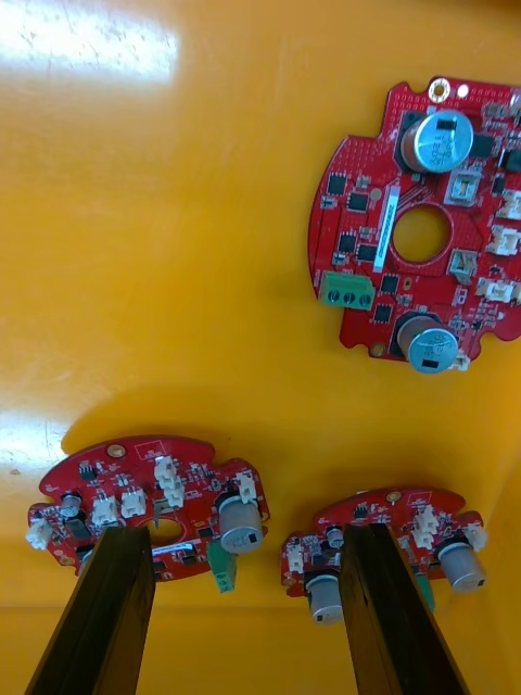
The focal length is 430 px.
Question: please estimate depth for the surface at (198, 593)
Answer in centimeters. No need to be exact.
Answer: approx. 20 cm

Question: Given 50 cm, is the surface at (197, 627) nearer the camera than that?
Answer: yes

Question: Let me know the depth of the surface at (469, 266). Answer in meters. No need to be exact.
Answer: approx. 0.14 m

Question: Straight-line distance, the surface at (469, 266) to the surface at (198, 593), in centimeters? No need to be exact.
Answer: approx. 19 cm

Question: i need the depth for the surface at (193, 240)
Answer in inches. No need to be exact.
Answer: approx. 6 in

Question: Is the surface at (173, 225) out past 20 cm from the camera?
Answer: no

